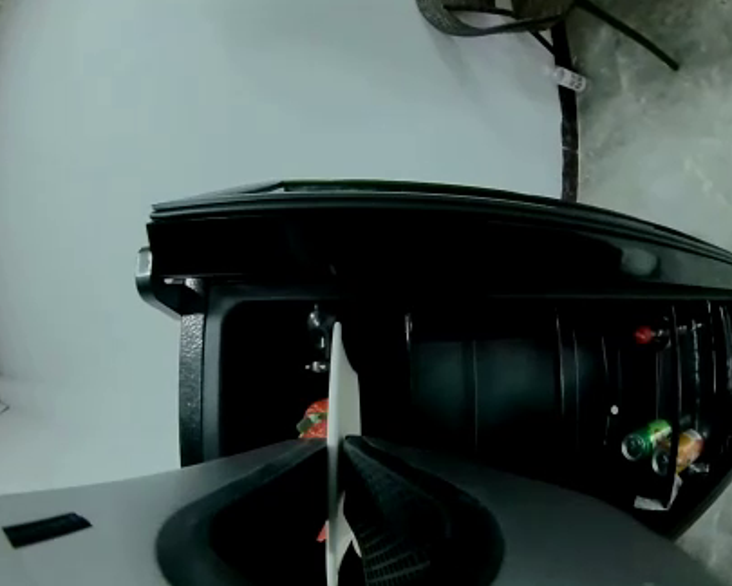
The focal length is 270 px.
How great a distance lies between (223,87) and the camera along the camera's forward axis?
57.6 cm

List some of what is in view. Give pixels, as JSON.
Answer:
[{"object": "plate", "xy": [337, 386]}, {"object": "red food", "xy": [309, 420]}]

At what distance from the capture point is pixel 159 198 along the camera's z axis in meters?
0.595

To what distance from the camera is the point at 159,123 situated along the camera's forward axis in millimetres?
559

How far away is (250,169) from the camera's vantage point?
64.2 centimetres

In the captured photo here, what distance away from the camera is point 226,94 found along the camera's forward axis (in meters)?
0.583

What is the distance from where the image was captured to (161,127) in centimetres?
56.3
